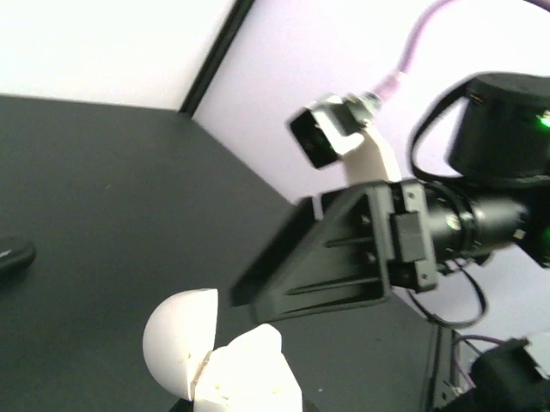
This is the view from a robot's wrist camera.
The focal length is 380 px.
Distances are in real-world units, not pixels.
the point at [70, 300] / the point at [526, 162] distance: 36 centimeters
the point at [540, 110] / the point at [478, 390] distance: 37 centimeters
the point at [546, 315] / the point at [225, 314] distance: 62 centimeters
